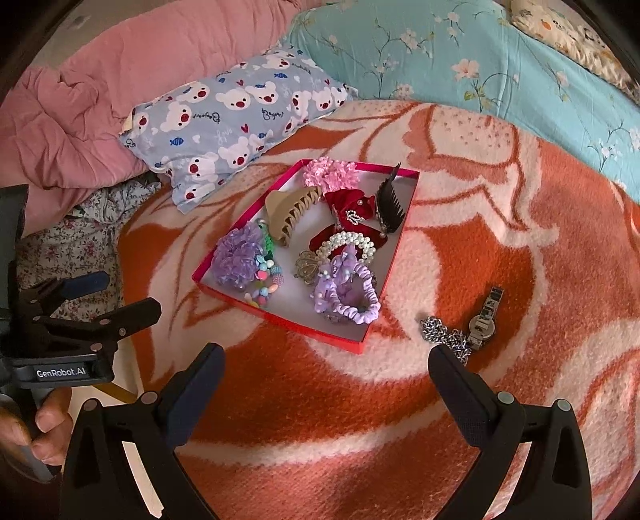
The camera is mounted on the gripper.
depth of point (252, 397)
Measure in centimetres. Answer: Approximately 19.2 centimetres.
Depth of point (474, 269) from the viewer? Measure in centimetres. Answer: About 25.6 centimetres from the camera.
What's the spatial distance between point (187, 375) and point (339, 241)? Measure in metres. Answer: approx 0.221 metres
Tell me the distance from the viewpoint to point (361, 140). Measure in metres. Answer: I'd say 0.464 metres.
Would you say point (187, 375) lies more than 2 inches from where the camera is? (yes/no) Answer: yes
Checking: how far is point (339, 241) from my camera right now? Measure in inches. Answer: Close to 10.8 inches.
